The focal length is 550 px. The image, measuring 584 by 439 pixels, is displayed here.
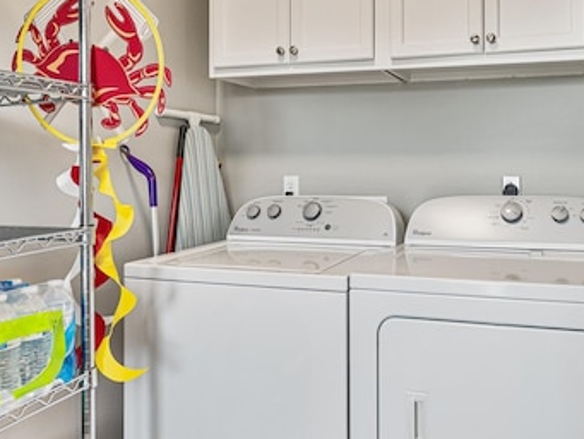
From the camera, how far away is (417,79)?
2.09 metres

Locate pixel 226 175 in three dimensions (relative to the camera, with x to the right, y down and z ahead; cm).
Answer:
(-27, -20, 254)

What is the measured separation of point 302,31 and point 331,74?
0.63ft

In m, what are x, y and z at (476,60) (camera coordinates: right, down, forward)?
(0.61, -0.52, 1.71)

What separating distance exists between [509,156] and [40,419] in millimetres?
1736

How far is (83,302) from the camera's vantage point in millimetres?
1324

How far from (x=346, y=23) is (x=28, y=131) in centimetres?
103

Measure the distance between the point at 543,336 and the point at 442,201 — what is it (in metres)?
0.78

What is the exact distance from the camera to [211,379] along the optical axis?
5.37ft

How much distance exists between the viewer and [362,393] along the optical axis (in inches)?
56.4

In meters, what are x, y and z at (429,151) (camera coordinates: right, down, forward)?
(0.54, -0.27, 2.13)

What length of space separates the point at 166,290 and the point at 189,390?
281mm

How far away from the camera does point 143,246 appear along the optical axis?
86.0 inches

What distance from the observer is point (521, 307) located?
1254mm

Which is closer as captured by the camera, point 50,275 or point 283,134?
point 50,275

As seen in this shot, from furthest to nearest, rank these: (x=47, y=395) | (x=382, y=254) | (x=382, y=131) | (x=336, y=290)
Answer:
(x=382, y=131) > (x=382, y=254) > (x=336, y=290) > (x=47, y=395)

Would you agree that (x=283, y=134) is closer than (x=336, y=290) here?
No

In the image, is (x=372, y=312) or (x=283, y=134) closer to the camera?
(x=372, y=312)

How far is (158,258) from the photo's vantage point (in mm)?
1846

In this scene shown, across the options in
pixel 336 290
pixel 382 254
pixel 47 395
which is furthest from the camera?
pixel 382 254

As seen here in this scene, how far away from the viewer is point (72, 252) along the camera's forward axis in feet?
6.11

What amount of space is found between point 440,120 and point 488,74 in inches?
10.3

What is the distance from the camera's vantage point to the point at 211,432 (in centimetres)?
164
